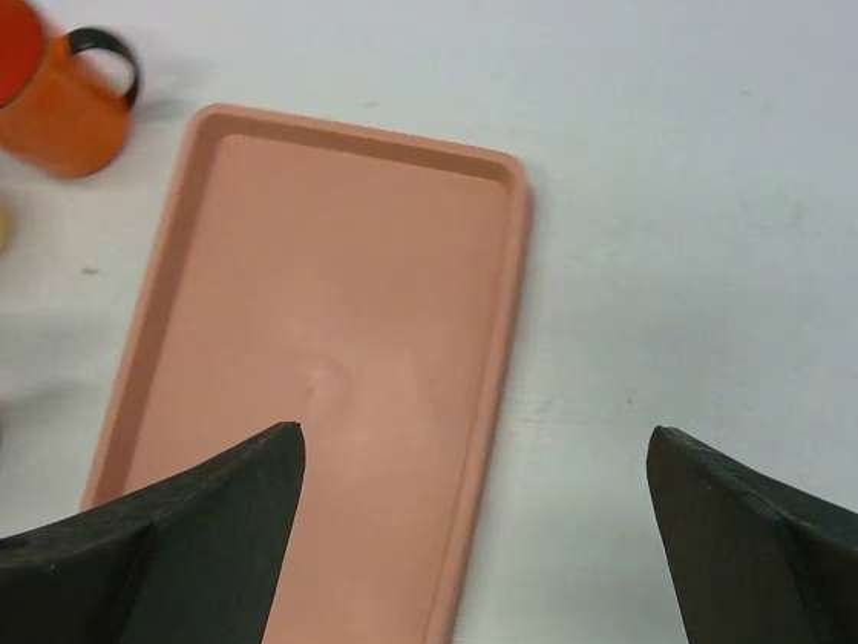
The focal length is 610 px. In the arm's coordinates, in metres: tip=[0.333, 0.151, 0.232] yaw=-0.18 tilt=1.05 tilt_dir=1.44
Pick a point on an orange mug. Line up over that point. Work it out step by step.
Orange mug: at (63, 114)
Where the gripper would land: (512, 460)
Error right in the image ≈ -0.278 m
Error up in the image ≈ 0.213 m
Image right, in the arm's axes = (cos(yaw), sin(yaw)) = (cos(-0.18), sin(-0.18)) = (0.984, -0.179)
Image up, in the arm's axes = (-sin(yaw), cos(yaw)) = (0.179, 0.984)
Move = error right · image right + error up · image up = -0.278 · (0.984, -0.179) + 0.213 · (0.179, 0.984) = (-0.235, 0.259) m
Goal = tip + move = (0.333, 0.151) + (-0.235, 0.259) = (0.098, 0.410) m
Length of the move = √((-0.235)² + 0.259²) = 0.350 m
Lined up before the move (within 0.02 m)? 0.350 ≥ 0.02, so no
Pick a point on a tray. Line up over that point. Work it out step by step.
Tray: at (331, 285)
Where the gripper would land: (512, 460)
Error right in the image ≈ -0.115 m
Error up in the image ≈ 0.111 m
Image right, in the arm's axes = (cos(yaw), sin(yaw)) = (cos(-0.18), sin(-0.18)) = (0.984, -0.179)
Image up, in the arm's axes = (-sin(yaw), cos(yaw)) = (0.179, 0.984)
Move = error right · image right + error up · image up = -0.115 · (0.984, -0.179) + 0.111 · (0.179, 0.984) = (-0.093, 0.130) m
Goal = tip + move = (0.333, 0.151) + (-0.093, 0.130) = (0.240, 0.281) m
Length of the move = √((-0.093)² + 0.130²) = 0.160 m
Lined up before the move (within 0.02 m)? 0.160 ≥ 0.02, so no
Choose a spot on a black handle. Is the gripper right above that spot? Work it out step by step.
Black handle: at (89, 37)
Where the gripper would land: (512, 460)
Error right in the image ≈ -0.252 m
Error up in the image ≈ 0.252 m
Image right, in the arm's axes = (cos(yaw), sin(yaw)) = (cos(-0.18), sin(-0.18)) = (0.984, -0.179)
Image up, in the arm's axes = (-sin(yaw), cos(yaw)) = (0.179, 0.984)
Move = error right · image right + error up · image up = -0.252 · (0.984, -0.179) + 0.252 · (0.179, 0.984) = (-0.203, 0.293) m
Goal = tip + move = (0.333, 0.151) + (-0.203, 0.293) = (0.130, 0.444) m
Length of the move = √((-0.203)² + 0.293²) = 0.356 m
Lined up (within 0.02 m)? 0.356 ≥ 0.02, so no
